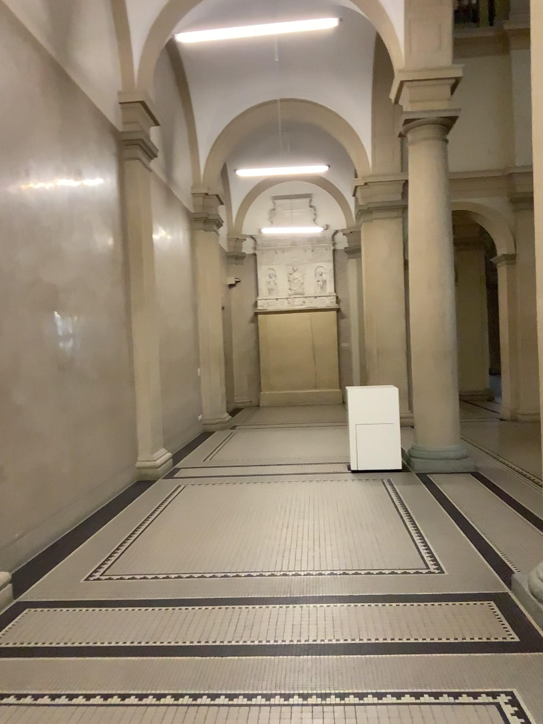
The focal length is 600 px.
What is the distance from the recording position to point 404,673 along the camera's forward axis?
8.96 feet

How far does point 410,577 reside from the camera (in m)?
3.81

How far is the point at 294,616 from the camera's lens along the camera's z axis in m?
3.35

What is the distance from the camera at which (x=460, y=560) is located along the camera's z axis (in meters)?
4.04

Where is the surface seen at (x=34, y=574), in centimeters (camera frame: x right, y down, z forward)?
(-163, 147, 413)

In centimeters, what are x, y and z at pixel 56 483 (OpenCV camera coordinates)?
(-175, 100, 489)

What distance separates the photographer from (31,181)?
478 cm

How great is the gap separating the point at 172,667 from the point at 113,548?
186 cm

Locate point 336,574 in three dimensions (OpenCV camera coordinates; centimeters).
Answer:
(42, 140, 393)

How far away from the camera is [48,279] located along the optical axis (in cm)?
495

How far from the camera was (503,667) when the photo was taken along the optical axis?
108 inches

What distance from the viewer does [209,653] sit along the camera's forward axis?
299cm

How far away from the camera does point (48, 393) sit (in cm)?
490

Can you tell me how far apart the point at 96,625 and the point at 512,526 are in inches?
122

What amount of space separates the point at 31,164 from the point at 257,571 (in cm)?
356
